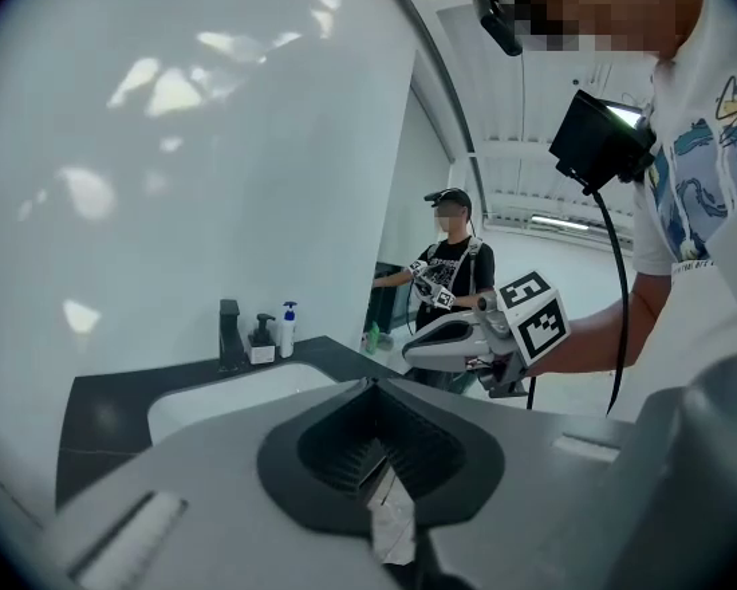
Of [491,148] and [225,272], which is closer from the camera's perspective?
[225,272]

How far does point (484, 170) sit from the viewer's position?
2.186 metres

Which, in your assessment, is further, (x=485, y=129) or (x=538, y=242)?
(x=538, y=242)

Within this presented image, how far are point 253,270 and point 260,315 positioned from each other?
0.430ft

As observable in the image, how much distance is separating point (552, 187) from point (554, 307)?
3.434 meters

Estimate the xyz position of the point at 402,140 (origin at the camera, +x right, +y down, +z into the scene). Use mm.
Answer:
(227, -1048, 1146)

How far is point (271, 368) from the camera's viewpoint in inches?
20.92

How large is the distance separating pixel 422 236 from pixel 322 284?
51.58 inches

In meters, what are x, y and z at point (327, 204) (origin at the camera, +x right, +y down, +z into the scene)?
(-0.146, -0.318, 0.668)

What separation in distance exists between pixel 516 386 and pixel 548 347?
0.282 feet

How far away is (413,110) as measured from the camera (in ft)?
3.716

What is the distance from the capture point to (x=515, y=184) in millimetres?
2357

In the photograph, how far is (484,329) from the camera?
0.224 m

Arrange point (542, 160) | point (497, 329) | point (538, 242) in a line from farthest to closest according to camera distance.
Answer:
point (538, 242) → point (542, 160) → point (497, 329)

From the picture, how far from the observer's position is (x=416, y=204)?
1516 mm

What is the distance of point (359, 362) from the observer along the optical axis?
668 millimetres

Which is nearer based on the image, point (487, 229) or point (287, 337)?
point (287, 337)

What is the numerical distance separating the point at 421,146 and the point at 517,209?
2.767 metres

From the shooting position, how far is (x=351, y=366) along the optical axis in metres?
0.637

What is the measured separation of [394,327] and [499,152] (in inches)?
87.77

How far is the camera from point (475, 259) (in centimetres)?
91.2

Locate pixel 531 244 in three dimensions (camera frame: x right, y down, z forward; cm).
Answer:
(304.9, -91.4, 309.6)

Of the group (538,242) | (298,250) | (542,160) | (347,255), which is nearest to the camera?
(298,250)
